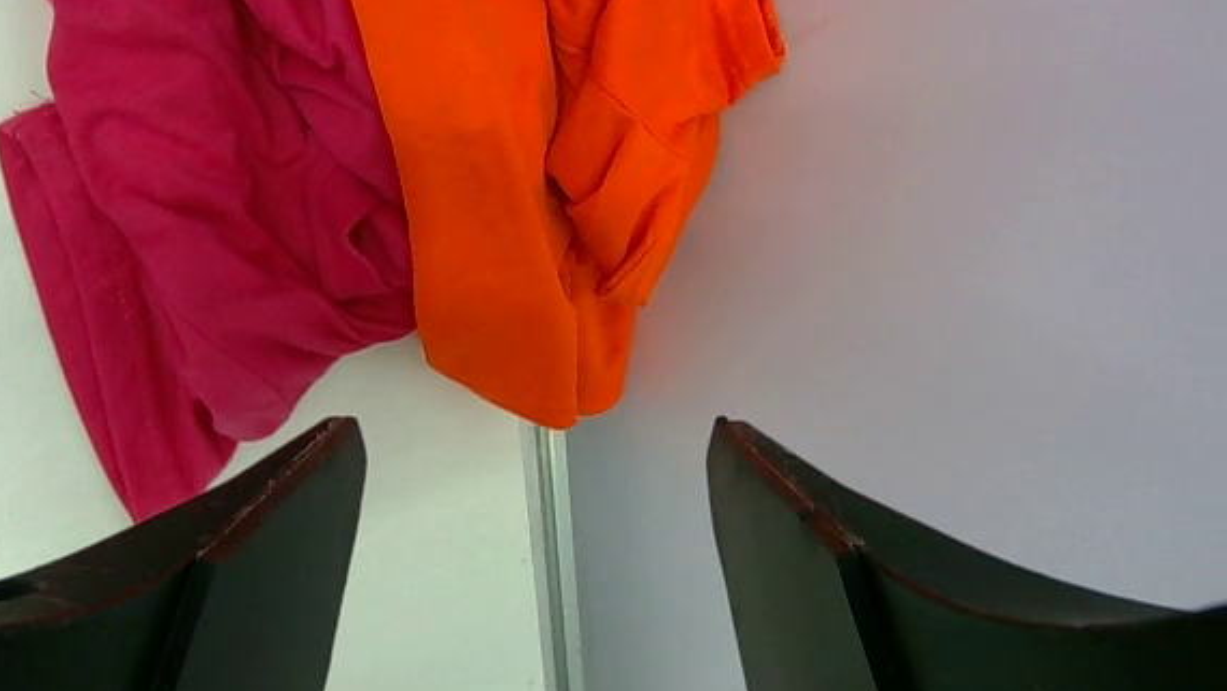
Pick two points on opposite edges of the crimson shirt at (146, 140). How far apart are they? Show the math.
Real size: about 12.6 cm
Edges: (7, 180), (369, 77)
Size in the image = sqrt((369 - 7)^2 + (180 - 77)^2) = 376 px
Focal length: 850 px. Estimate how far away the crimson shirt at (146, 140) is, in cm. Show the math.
Distance from the camera = focal length * real size / size in the image = 850 * 12.6 / 376 = 28.5 cm
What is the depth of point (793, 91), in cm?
33.7
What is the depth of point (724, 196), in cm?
37.0
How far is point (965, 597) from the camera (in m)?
0.070
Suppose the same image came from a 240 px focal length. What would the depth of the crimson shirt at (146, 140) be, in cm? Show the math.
Distance from the camera = focal length * real size / size in the image = 240 * 12.6 / 376 = 8.0 cm
